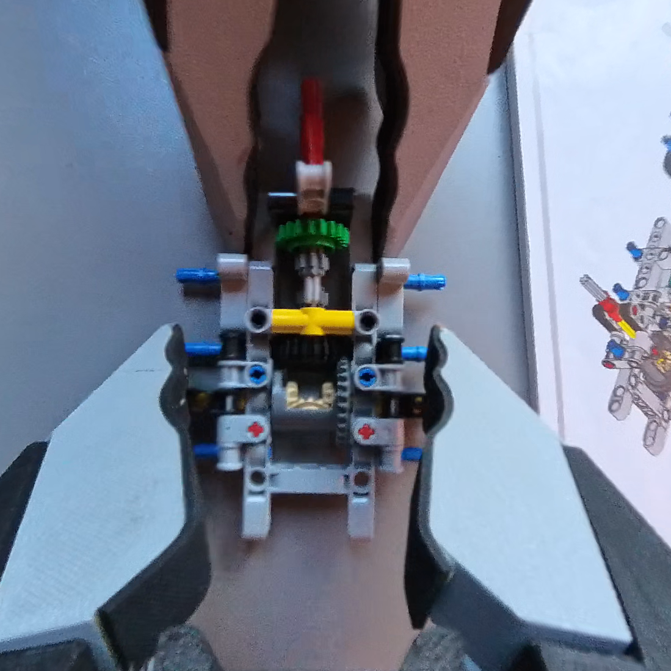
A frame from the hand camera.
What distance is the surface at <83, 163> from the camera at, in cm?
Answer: 16.7cm
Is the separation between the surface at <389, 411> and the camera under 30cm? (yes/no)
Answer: yes
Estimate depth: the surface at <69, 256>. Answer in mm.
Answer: 163mm
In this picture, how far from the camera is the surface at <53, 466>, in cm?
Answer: 8.0cm
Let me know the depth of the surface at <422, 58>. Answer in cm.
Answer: 12.8cm
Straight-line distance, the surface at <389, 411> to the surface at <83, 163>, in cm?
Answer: 13.1cm
